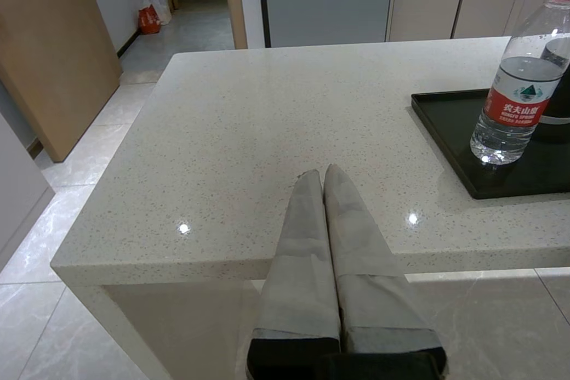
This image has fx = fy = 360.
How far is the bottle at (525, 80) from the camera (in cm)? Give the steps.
Actual size: about 6.4 cm
Endpoints: (498, 66), (552, 94)
Size in pixels = sqrt((552 - 498)^2 + (94 - 66)^2) = 61 px
Depth = focal length * actual size / size in pixels = 360 * 6.4 / 61 = 37.8 cm
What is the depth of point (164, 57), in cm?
261.8
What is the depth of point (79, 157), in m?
1.688
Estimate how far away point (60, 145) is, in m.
1.637
